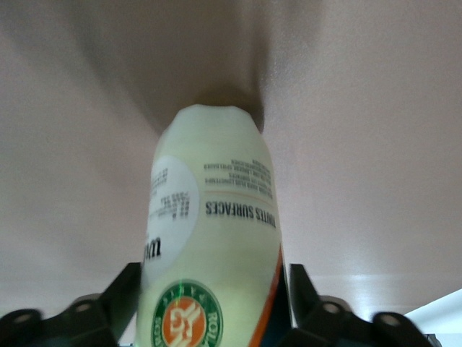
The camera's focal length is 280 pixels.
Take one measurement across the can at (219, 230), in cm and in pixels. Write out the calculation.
Actual size ≈ 6.6 cm
Endpoints: (147, 223), (280, 236)
Size in pixels = sqrt((280 - 147)^2 + (236 - 223)^2) = 134 px
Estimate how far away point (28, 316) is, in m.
0.099
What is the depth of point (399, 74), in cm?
16.1
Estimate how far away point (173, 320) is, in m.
0.108
